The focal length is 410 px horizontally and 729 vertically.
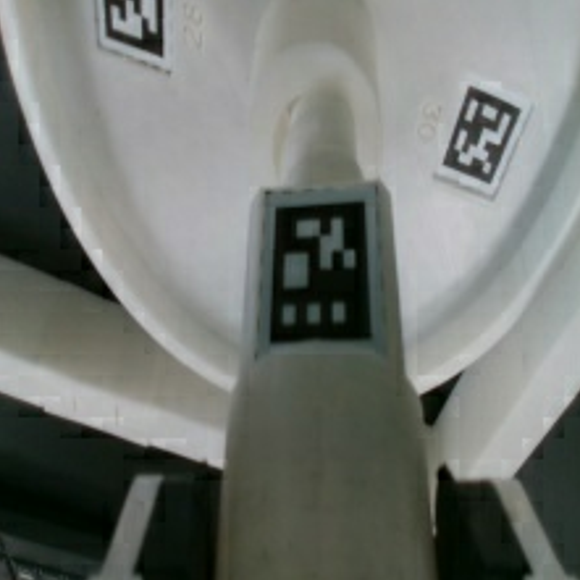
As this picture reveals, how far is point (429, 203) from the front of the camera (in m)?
0.17

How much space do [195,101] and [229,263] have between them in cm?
4.7

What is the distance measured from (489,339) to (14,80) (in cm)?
19.7

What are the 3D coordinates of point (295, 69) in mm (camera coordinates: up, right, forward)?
(33, 1, 111)

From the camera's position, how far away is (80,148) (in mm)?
168

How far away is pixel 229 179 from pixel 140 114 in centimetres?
3.6

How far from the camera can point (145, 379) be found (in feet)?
0.67

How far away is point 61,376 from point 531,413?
21.0 cm

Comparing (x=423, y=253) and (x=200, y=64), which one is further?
(x=423, y=253)

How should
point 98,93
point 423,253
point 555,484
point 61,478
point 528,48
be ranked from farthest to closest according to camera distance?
point 61,478 → point 555,484 → point 423,253 → point 98,93 → point 528,48

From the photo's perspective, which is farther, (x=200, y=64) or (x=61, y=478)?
(x=61, y=478)

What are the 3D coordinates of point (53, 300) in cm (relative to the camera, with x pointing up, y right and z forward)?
(-0.3, -11.4, 20.2)

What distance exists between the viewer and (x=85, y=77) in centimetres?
15.5

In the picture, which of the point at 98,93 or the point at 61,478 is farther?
the point at 61,478

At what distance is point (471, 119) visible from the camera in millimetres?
150

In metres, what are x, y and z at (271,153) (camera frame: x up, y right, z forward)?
(0.022, -0.005, 0.121)

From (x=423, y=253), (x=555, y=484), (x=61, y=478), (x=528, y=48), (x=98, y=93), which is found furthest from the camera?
(x=61, y=478)

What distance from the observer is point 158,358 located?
0.21 meters

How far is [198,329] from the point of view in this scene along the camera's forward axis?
8.16 inches

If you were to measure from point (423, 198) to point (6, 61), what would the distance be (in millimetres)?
165

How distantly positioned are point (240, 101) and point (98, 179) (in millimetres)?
66

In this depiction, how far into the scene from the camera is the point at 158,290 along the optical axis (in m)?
0.19

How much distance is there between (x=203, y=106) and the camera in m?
0.16
